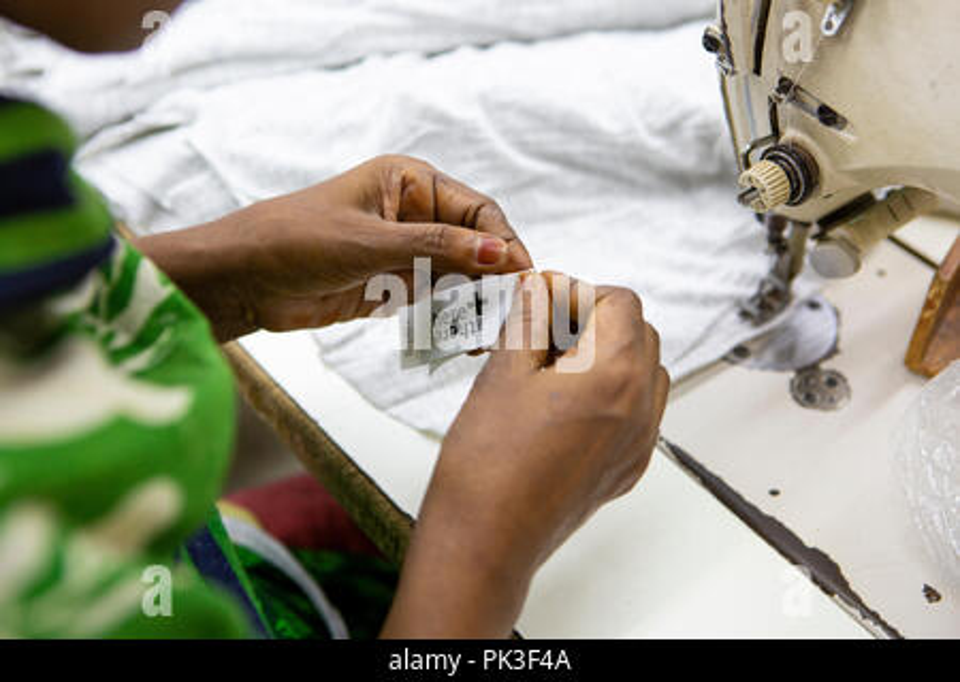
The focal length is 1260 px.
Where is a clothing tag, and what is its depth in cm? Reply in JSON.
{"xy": [455, 320], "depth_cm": 58.9}
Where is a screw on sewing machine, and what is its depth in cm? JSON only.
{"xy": [820, 388], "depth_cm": 68.4}
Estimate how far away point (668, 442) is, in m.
0.663
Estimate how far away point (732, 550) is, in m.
0.613
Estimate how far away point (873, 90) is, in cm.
54.0
